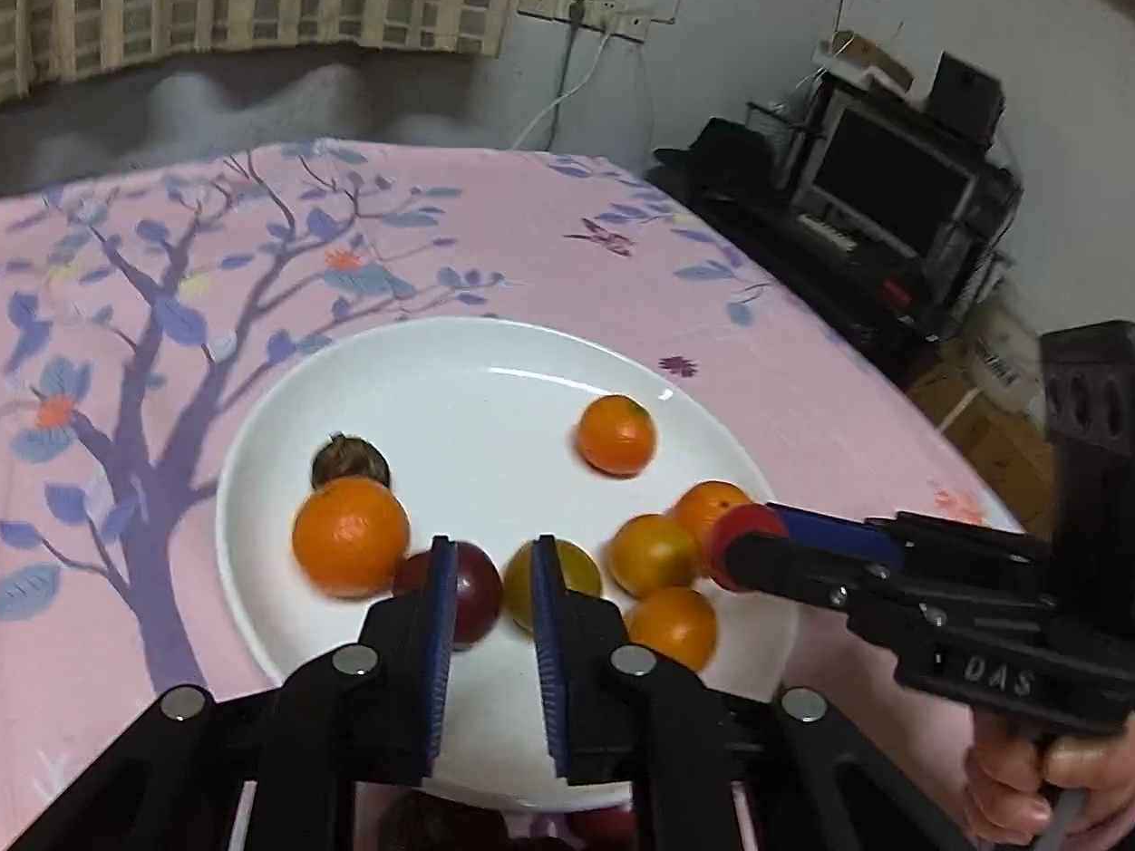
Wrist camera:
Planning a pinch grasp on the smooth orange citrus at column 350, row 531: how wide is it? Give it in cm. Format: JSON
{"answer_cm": 4.1}
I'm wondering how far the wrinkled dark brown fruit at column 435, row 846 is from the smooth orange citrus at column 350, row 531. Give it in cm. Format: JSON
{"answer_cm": 11.2}
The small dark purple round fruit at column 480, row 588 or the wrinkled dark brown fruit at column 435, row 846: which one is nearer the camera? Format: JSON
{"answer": "wrinkled dark brown fruit"}
